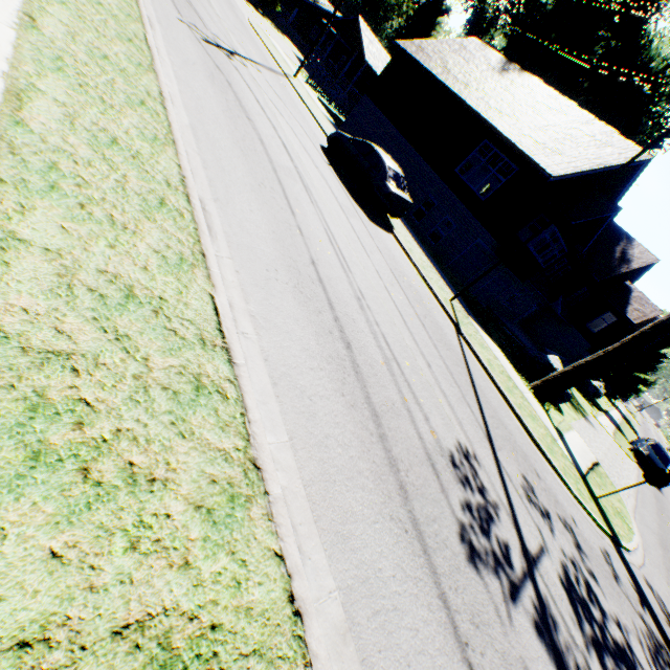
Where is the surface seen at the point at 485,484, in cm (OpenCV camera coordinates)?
(259, 257, 578)

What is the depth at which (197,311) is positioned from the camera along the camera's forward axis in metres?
3.53

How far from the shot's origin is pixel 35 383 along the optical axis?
85.7 inches

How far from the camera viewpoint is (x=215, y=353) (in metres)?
3.35

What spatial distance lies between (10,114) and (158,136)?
204 cm

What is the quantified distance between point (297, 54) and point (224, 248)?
46202mm

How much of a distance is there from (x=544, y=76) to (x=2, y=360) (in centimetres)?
5029

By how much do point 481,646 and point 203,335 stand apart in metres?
4.36

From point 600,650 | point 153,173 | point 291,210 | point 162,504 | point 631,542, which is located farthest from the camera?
point 631,542

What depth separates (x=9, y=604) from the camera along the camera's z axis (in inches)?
62.3

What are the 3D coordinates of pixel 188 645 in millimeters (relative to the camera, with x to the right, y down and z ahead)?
(-836, 1777, 1918)

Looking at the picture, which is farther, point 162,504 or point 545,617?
point 545,617

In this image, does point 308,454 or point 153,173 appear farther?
point 153,173

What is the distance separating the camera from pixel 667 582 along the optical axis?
981 cm

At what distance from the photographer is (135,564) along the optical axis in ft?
6.47

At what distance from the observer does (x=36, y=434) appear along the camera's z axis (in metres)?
2.02

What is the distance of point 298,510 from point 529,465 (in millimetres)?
7035

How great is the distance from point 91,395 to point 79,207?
2085mm

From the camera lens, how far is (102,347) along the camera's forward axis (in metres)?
2.62

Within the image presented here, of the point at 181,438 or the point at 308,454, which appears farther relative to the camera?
the point at 308,454

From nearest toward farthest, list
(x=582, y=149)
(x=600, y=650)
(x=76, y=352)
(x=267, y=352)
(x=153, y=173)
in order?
(x=76, y=352), (x=267, y=352), (x=153, y=173), (x=600, y=650), (x=582, y=149)

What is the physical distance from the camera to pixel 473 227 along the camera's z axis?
1789 cm

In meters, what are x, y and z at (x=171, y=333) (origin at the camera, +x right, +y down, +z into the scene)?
(-1.53, -0.01, 3.14)
